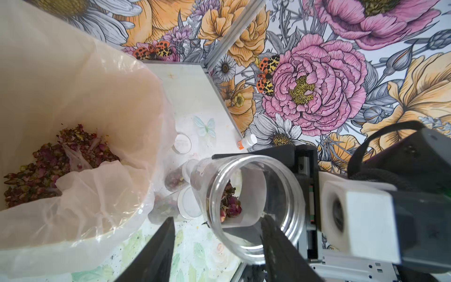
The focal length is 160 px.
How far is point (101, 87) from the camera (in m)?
0.240
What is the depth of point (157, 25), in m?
0.507
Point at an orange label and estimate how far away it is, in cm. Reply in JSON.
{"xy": [241, 145], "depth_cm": 70.7}
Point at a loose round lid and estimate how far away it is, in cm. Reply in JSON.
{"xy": [181, 143], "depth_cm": 51.9}
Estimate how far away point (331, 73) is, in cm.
55.8
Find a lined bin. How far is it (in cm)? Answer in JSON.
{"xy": [102, 109], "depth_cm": 27.9}
